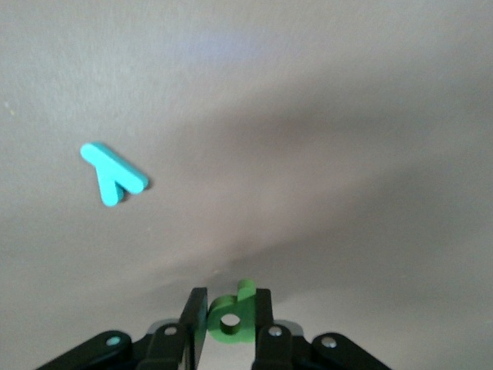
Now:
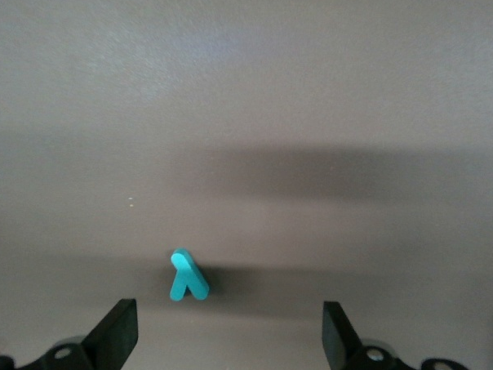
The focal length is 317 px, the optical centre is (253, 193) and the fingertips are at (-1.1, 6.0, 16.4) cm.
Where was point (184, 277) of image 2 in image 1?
[108, 172]
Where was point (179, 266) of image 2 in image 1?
[96, 162]
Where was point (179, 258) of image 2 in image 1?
[92, 152]
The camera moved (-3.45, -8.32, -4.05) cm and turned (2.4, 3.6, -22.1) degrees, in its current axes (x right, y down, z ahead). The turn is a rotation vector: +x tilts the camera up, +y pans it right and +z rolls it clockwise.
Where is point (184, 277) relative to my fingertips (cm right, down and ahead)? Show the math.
Same point in image 1: (108, 172)
Lens distortion: small
Without the rotation = (108, 172) rotated by (-2.4, -3.6, 22.1) degrees = (101, 126)
Shift in y = 126 - 277 = -151 px
Pixels from centre = 126 - 193 = -67 px
Depth = (focal length · move down - pixels from centre · move ahead) / shift = (317 · (-8.32) - (-67) · (-4.05)) / (-151) = (-2637.44 - 271.35) / (-151) = -2908.79 / (-151) = 19.3 cm
Right of the camera = (x - centre x) · depth / focal length = (184 - 253) · 19.3 / 317 = -4.2 cm
Down from the camera = (y - centre y) · depth / focal length = (277 - 193) · 19.3 / 317 = 5.1 cm
Offset = (right, down, depth) - fingertips = (-4.2, 5.1, 19.3) - (-1.1, 6.0, 16.4) = (-3.1, -0.9, 2.9) cm
Between the fingers? no
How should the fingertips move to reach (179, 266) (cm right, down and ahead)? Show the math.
Same point in image 1: (96, 162)
Lens distortion: small
Without the rotation = (96, 162) rotated by (-2.4, -3.6, 22.1) degrees = (94, 112)
Shift in y = 112 - 266 = -154 px
Pixels from centre = 112 - 193 = -81 px
Depth = (focal length · move down - pixels from centre · move ahead) / shift = (317 · (-8.32) - (-81) · (-4.05)) / (-154) = (-2637.44 - 328.05) / (-154) = -2965.49 / (-154) = 19.3 cm
Right of the camera = (x - centre x) · depth / focal length = (179 - 253) · 19.3 / 317 = -4.5 cm
Down from the camera = (y - centre y) · depth / focal length = (266 - 193) · 19.3 / 317 = 4.4 cm
Offset = (right, down, depth) - fingertips = (-4.5, 4.4, 19.3) - (-1.1, 6.0, 16.4) = (-3.4, -1.6, 2.9) cm
Between the fingers? no
